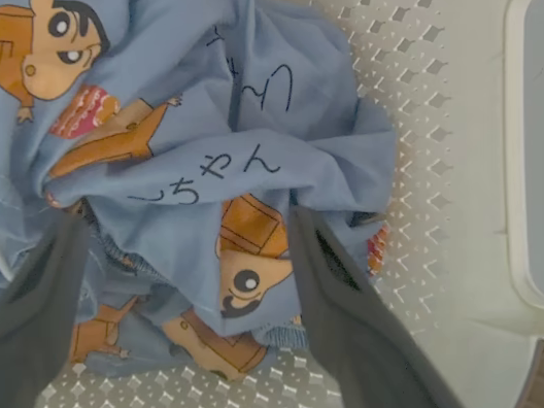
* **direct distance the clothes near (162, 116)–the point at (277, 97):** 4cm
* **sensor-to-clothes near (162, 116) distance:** 14cm
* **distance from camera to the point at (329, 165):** 17cm
